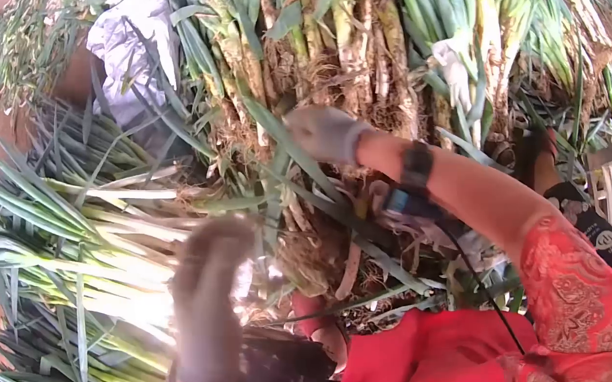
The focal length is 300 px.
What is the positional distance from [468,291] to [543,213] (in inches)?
16.55

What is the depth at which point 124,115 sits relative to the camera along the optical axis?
79.8 centimetres

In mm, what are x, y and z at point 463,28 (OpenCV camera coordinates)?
(285, -288, 422)

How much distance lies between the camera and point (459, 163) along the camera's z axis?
0.315m

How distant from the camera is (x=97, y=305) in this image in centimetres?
57.1

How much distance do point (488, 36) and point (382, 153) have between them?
1.313 feet

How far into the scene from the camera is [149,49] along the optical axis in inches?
31.64

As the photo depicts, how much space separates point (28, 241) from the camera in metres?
0.513

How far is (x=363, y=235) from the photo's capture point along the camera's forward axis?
62.7 cm

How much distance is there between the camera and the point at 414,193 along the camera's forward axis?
0.345 m

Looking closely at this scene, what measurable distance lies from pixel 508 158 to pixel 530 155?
102 mm

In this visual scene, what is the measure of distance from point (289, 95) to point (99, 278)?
0.614 meters

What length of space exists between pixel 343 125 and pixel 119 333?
71.6 centimetres

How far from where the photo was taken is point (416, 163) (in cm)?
33.5

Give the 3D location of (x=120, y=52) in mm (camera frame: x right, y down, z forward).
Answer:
(-640, -483, 816)

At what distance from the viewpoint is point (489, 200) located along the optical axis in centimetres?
29.4

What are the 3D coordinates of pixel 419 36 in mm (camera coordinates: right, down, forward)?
(199, -265, 440)

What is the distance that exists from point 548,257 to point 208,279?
302 millimetres
